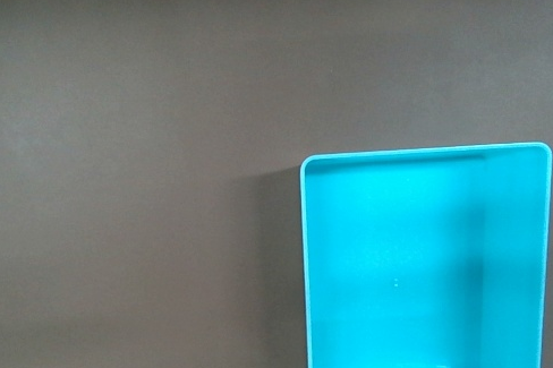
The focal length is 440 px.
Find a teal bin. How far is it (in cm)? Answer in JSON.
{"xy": [424, 240], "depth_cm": 52.8}
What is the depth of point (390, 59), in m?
0.499
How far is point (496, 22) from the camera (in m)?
0.490
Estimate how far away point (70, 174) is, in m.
0.525
